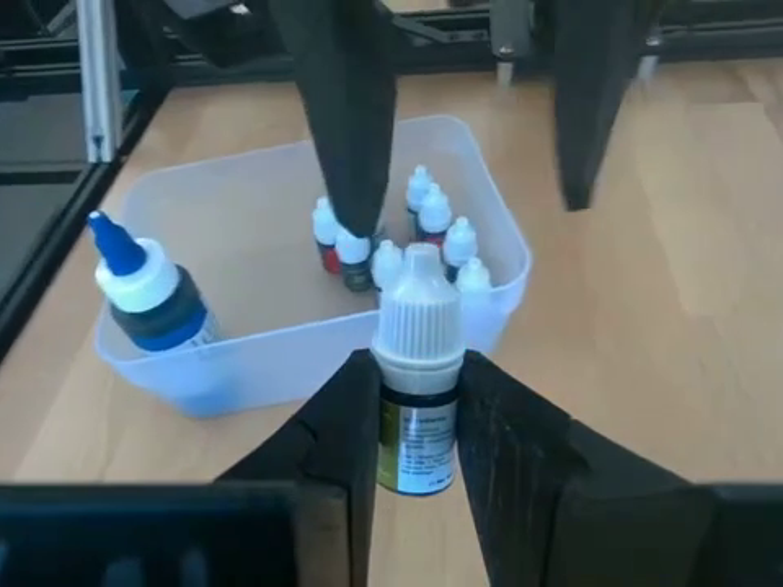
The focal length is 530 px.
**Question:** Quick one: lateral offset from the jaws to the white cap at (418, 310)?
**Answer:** 0.2 centimeters to the left or so.

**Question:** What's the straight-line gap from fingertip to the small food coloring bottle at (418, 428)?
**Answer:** That's about 1.6 centimeters.

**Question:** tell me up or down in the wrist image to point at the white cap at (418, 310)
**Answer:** Should be up.

